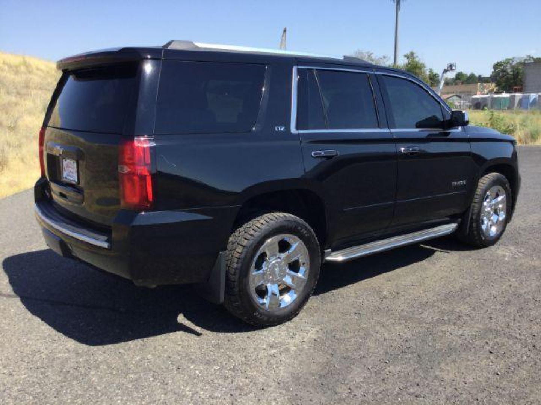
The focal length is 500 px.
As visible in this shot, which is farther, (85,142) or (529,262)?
(529,262)

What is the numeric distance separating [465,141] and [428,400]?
10.3 feet

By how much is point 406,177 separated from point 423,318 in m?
1.31

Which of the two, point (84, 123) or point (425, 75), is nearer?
point (84, 123)

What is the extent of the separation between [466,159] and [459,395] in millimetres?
2935

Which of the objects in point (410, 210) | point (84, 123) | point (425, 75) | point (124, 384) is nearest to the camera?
point (124, 384)

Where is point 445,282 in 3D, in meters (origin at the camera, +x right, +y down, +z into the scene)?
(1.62, 0.75, 4.64)

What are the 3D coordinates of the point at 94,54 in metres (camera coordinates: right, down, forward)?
(-1.19, -1.00, 3.40)

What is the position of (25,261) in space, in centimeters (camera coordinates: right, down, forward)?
(-249, 60, 511)

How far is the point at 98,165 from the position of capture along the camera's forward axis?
3.24 metres

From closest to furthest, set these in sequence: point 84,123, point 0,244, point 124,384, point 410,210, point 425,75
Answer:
point 124,384, point 84,123, point 410,210, point 0,244, point 425,75

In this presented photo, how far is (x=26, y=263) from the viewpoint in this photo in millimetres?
5055

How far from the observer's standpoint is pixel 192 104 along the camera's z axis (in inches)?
129

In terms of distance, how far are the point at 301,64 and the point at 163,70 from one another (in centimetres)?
122

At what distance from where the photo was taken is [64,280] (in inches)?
181

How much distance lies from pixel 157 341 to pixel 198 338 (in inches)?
11.1

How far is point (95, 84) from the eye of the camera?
11.6ft

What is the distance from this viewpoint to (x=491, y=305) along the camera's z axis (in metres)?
4.11

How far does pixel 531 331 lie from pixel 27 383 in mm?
3403

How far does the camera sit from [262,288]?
369cm

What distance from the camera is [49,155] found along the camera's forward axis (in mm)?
3977

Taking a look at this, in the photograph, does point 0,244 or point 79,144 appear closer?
point 79,144

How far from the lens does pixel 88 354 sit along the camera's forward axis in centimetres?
331
